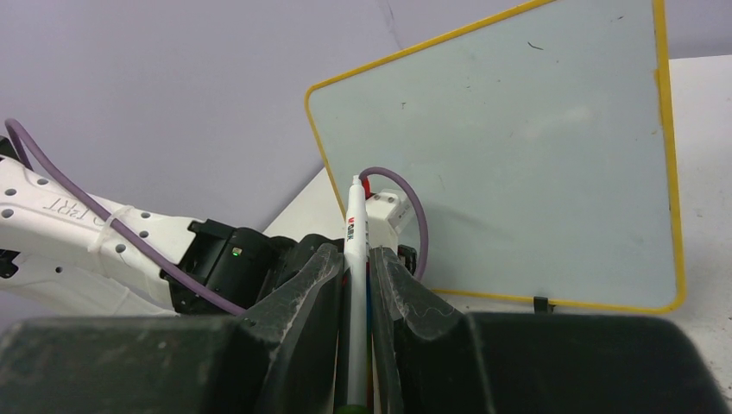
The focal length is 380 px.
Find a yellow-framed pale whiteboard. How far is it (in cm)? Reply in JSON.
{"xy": [512, 112], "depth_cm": 33.1}
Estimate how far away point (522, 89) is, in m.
0.319
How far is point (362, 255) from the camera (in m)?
0.135
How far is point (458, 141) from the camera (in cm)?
37.0
